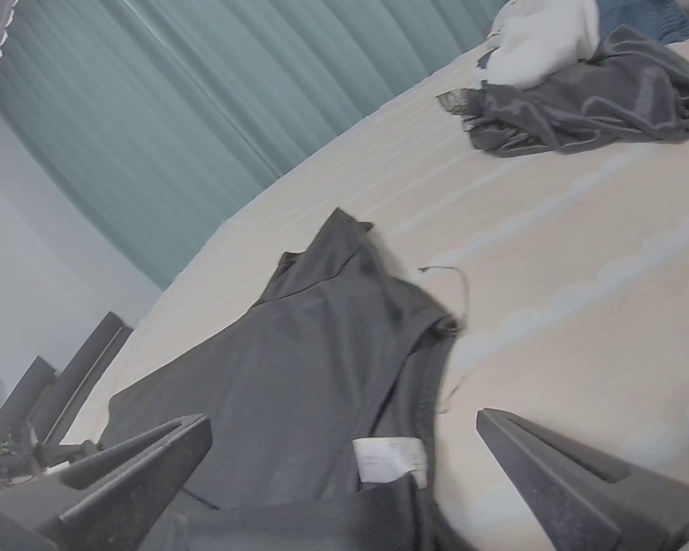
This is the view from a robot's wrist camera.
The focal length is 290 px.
[request] What's the camera's distance to point (x=287, y=211)? Report lengths in centimeters.
[reply] 64.3 cm
[request] Judging from the image, how far is point (x=202, y=425) from point (x=474, y=508)? Report lengths in centimeters.
[reply] 10.5 cm
[request] Point (x=219, y=128) from point (x=529, y=363), distance? Report lengths in centimeters.
[reply] 179.1 cm
